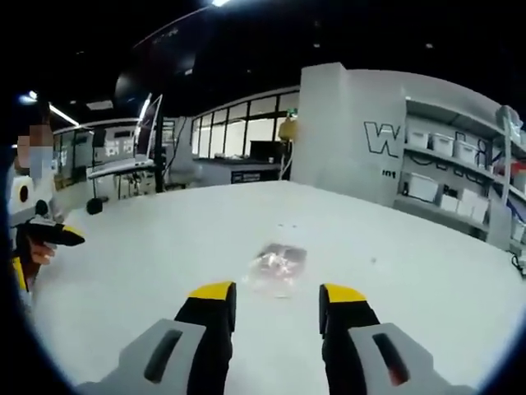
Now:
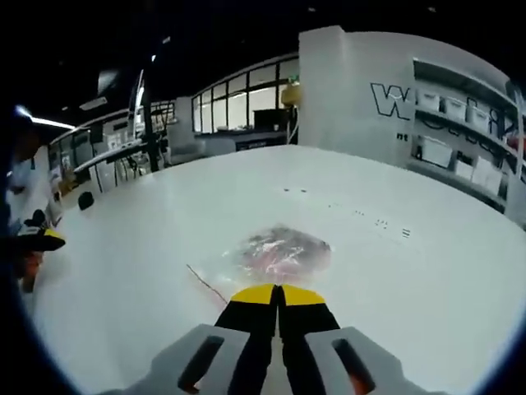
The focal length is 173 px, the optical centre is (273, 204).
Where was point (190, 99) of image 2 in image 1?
[191, 121]
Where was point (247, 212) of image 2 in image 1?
[252, 240]
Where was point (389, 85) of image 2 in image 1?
[381, 123]
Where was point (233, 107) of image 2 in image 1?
[231, 134]
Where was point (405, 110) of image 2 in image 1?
[395, 148]
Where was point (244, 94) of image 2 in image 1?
[243, 122]
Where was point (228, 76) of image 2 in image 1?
[230, 102]
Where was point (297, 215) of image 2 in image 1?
[291, 245]
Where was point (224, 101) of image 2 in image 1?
[223, 127]
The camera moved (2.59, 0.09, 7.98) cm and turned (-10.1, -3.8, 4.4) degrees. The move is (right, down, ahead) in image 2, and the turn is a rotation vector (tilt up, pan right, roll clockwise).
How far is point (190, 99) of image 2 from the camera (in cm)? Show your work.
In image 1: (191, 121)
Lens distortion: too large to triangulate
Depth by eye ≈ 468.4 cm
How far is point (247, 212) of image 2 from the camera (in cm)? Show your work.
In image 1: (252, 240)
Lens distortion: small
With the camera's turn undone = (252, 240) rotated by (10.1, 3.8, -4.4) degrees = (265, 210)
Disparity in x = 265 - 247 = 18 px
Pixels from centre = 265 - 273 = -8 px
Depth = (focal length × move right - pixels from centre × move ahead) / disparity = (173 × 2.59 - (-8) × 7.98) / 18 = (448.07 - (-63.84)) / 18 = 511.91 / 18 = 28.4 cm
